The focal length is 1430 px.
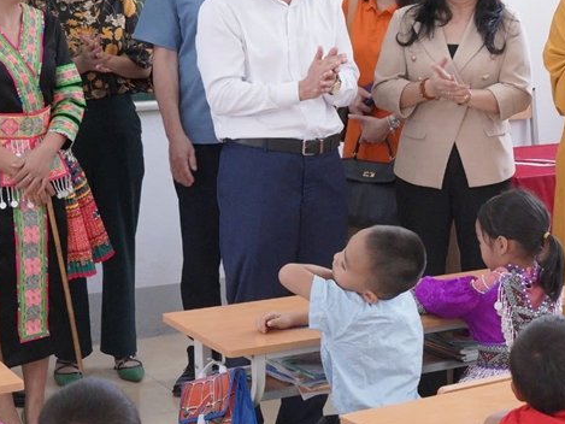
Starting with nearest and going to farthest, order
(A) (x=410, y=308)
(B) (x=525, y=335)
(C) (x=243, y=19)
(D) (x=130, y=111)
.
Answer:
(B) (x=525, y=335) → (A) (x=410, y=308) → (C) (x=243, y=19) → (D) (x=130, y=111)

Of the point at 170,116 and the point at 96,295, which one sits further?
the point at 96,295

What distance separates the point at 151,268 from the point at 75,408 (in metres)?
3.96

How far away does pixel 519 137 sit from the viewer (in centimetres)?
695

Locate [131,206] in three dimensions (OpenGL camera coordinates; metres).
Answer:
(-0.56, 0.02, -5.49)

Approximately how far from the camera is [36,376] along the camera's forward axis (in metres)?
4.69

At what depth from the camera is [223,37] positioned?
4.40 m

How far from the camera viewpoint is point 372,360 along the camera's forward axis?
3390mm

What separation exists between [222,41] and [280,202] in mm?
522

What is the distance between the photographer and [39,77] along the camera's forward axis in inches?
172

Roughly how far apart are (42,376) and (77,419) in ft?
8.15

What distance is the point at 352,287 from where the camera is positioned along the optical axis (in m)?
3.39

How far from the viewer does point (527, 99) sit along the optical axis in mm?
4598

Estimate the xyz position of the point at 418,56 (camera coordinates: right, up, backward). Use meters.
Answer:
(0.45, 0.51, -4.66)

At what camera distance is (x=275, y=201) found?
4.44 m

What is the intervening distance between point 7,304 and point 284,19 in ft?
3.99

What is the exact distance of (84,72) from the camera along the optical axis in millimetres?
5208

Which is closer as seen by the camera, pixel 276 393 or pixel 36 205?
pixel 276 393

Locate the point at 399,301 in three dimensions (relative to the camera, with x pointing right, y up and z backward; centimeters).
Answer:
(28, -22, -341)

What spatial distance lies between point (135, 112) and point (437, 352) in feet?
6.56

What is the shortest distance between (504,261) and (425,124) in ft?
3.78

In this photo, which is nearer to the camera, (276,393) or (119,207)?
(276,393)

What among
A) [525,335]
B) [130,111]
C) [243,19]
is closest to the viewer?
[525,335]
